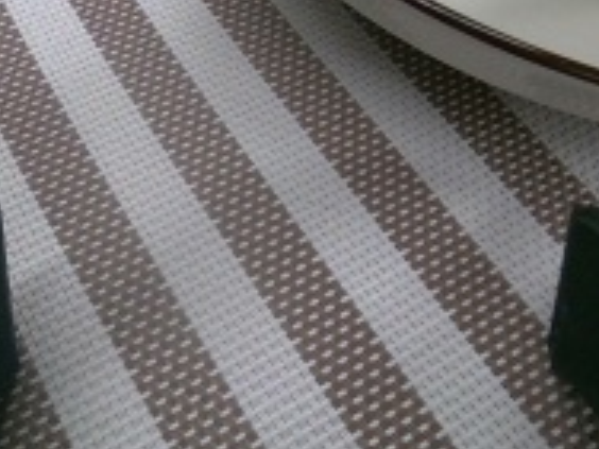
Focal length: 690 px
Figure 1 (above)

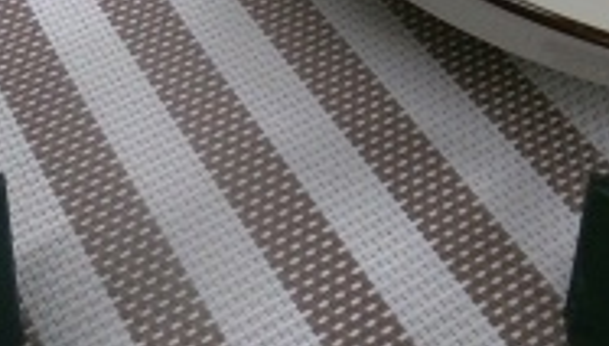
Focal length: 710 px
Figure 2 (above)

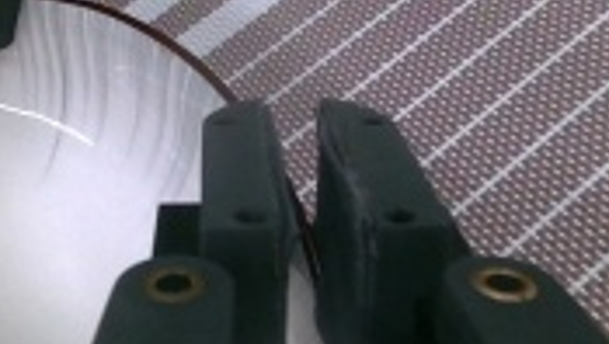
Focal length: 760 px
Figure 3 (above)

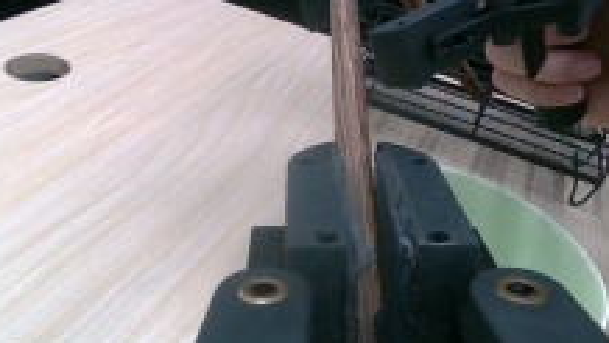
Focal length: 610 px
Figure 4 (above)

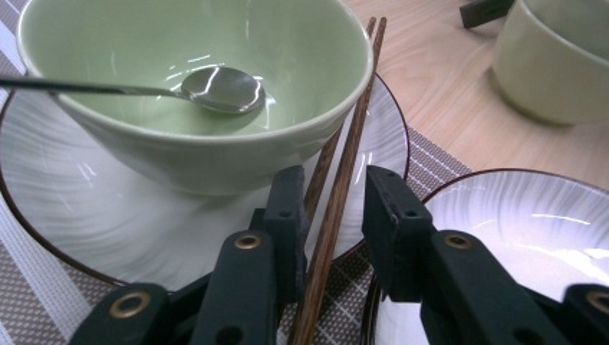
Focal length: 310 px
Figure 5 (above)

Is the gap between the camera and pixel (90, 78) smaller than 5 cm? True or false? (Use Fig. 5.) false
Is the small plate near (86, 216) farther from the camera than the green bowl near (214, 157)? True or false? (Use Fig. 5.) true
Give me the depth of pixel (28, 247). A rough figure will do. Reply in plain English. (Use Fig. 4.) Somewhere near 32 cm.
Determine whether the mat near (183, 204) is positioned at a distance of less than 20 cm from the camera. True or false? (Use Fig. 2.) true
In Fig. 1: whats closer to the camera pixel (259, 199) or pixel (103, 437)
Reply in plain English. Pixel (103, 437).
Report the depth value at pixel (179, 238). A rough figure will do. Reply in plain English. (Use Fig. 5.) 14 cm.
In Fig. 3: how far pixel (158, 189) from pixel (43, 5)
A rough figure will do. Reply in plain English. My estimate is 4 cm.
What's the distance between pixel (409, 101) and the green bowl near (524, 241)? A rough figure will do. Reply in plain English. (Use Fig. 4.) Around 24 cm.
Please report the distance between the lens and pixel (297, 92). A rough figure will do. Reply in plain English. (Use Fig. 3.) Pixel (297, 92) sits about 18 cm away.
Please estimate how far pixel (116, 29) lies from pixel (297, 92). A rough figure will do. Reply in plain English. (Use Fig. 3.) Somewhere around 6 cm.
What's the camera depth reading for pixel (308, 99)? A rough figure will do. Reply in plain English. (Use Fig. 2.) It's 12 cm away.
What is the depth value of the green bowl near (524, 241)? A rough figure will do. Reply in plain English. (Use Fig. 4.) It's roughly 30 cm from the lens.
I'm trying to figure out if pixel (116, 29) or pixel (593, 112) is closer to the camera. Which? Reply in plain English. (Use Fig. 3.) Pixel (116, 29) is closer.
